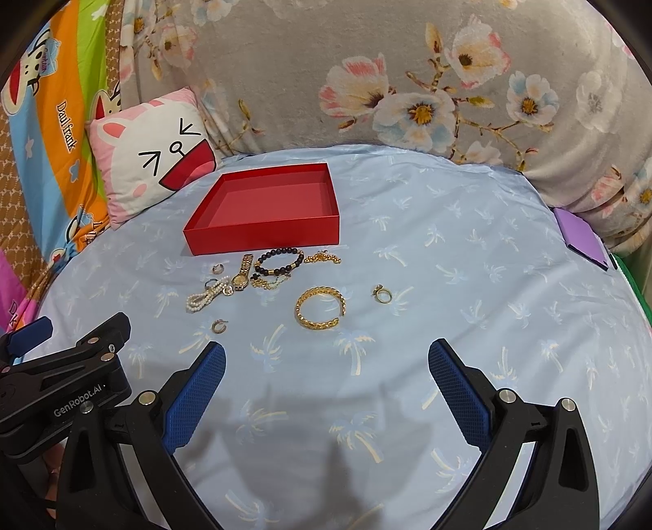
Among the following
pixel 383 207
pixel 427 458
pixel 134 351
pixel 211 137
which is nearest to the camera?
pixel 427 458

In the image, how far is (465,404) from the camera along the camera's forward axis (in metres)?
0.072

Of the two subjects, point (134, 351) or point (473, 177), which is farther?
point (473, 177)

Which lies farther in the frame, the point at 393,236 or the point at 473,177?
the point at 473,177

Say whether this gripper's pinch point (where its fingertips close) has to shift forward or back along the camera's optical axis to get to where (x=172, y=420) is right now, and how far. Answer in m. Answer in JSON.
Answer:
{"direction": "back", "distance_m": 0.070}

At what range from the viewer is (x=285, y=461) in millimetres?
169

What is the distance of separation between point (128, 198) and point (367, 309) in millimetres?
615

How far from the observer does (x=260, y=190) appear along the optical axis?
21.14 inches

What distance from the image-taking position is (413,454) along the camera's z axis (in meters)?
0.168

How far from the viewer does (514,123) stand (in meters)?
0.435

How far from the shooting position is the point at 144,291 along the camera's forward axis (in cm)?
31.5

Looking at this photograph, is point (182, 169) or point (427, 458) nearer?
point (427, 458)

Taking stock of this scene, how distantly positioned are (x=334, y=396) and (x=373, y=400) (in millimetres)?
37

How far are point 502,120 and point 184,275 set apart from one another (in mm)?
788

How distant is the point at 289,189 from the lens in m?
0.530

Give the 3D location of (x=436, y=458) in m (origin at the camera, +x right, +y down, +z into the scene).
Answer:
(0.095, 0.161, 0.162)

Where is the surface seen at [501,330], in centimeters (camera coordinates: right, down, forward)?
(21.5, 7.0, 25.4)

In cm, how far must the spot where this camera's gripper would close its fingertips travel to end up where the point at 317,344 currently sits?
13.5

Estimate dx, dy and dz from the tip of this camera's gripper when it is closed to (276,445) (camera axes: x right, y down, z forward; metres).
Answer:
(-0.046, 0.112, 0.051)

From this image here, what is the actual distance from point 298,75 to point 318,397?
2.206 feet

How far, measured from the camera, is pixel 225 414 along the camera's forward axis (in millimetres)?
199

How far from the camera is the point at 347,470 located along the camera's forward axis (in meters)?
0.163

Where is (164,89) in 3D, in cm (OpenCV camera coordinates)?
(-52.9, -59.8, 51.8)

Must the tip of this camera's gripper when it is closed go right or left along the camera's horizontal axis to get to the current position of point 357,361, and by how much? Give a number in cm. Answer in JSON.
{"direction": "right", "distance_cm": 2.9}

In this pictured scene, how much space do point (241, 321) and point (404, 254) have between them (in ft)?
0.807

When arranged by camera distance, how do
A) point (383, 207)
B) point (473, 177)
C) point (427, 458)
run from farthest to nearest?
point (473, 177)
point (383, 207)
point (427, 458)

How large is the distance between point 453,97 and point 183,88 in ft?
2.606
